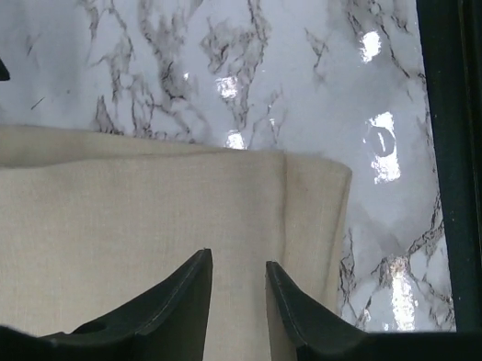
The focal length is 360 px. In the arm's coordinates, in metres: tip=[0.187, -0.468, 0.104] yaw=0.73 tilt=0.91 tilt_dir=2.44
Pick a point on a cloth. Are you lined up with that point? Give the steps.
Cloth: pixel (89, 218)
Spot straight below the gripper: (260, 256)
Offset right in the picture ~ -0.118 m
Offset up in the picture ~ 0.025 m
Picture right, in the arm's axes = (cos(yaw), sin(yaw)) = (cos(0.73), sin(0.73)) = (0.745, 0.667)
Picture up, in the arm's axes = (-sin(yaw), cos(yaw)) = (-0.667, 0.745)
Move = offset right * picture right + offset up * picture up = -0.118 * (0.745, 0.667) + 0.025 * (-0.667, 0.745) = (-0.105, -0.060) m
Goal = tip + move = (0.187, -0.468) + (-0.105, -0.060) = (0.082, -0.528) m
Length of the move = sqrt((-0.105)**2 + (-0.060)**2) = 0.121 m
Lined up (within 0.02 m)? 0.121 >= 0.02, so no
